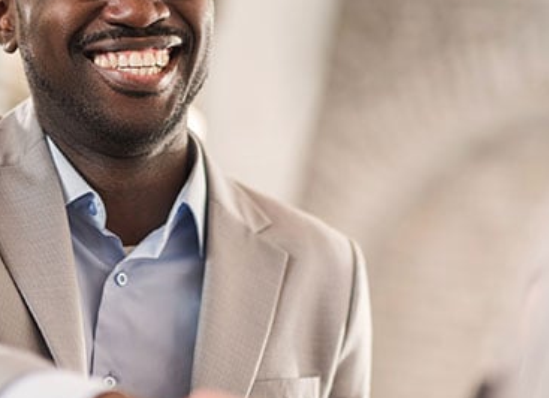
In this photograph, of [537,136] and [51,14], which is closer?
[51,14]

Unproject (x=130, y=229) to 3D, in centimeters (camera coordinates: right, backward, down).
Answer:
(-18, -201, 4)

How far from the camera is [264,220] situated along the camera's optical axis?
2057mm

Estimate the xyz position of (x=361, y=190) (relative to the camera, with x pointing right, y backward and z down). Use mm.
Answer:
(432, -7694, -41)

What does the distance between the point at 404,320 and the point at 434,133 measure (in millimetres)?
1012

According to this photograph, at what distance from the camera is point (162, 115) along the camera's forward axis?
1.97 metres

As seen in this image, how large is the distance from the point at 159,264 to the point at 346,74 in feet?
19.6

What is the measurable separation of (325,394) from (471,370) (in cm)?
590

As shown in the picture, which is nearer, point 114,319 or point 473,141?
point 114,319

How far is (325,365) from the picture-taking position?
1.97 m

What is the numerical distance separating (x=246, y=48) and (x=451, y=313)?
1.71 metres

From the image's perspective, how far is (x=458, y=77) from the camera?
748 centimetres

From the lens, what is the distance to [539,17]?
7.30m

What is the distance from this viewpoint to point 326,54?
314 inches

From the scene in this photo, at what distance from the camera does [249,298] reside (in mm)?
1894

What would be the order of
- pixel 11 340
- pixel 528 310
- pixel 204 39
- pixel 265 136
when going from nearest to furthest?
pixel 528 310
pixel 11 340
pixel 204 39
pixel 265 136

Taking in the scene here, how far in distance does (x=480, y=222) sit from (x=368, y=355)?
5717 mm

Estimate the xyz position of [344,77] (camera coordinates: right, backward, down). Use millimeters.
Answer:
(358, -7879, -620)

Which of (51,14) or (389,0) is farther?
(389,0)

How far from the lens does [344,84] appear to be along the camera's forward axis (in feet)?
25.8

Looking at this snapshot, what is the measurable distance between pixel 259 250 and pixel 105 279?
20cm

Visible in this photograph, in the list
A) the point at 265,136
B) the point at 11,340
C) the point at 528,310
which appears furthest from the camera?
the point at 265,136

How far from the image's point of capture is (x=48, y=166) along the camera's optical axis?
1927 millimetres
